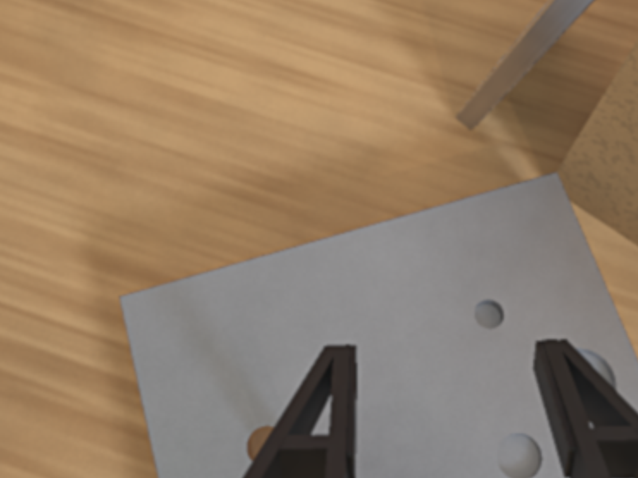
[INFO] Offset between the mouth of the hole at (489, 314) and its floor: 0.2 inches
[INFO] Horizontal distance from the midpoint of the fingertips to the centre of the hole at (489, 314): 1.3 inches
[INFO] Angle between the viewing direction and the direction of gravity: 20 degrees
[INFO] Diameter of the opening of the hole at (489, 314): 0.3 inches
